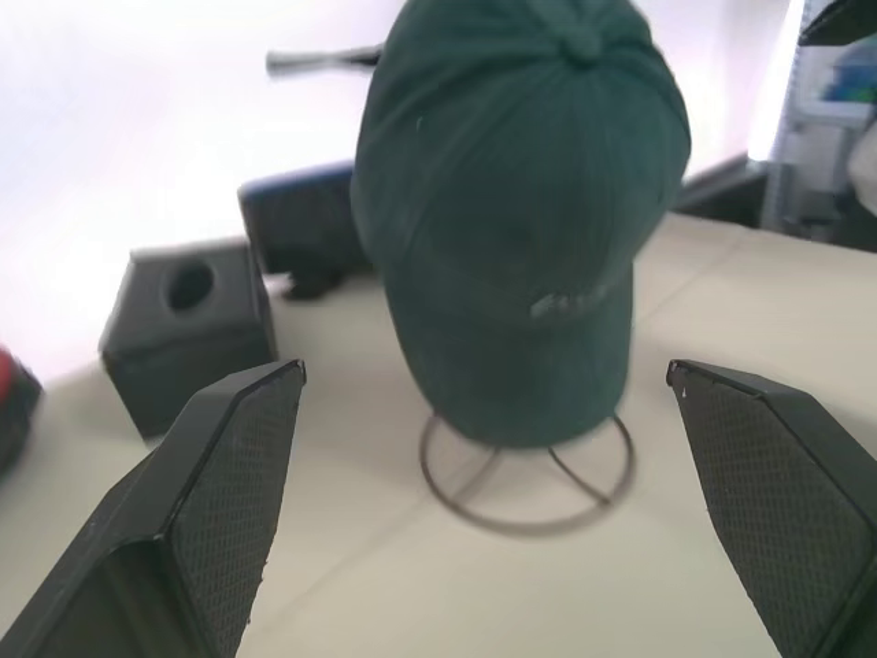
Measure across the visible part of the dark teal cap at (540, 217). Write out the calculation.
True size ≈ 13.7 cm
Opposite edges: (355, 171), (643, 244)
Size in pixels = sqrt((643 - 355)^2 + (244 - 171)^2) = 297 px
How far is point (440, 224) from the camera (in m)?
0.23
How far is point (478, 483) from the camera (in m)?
0.37
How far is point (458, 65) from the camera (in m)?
0.21
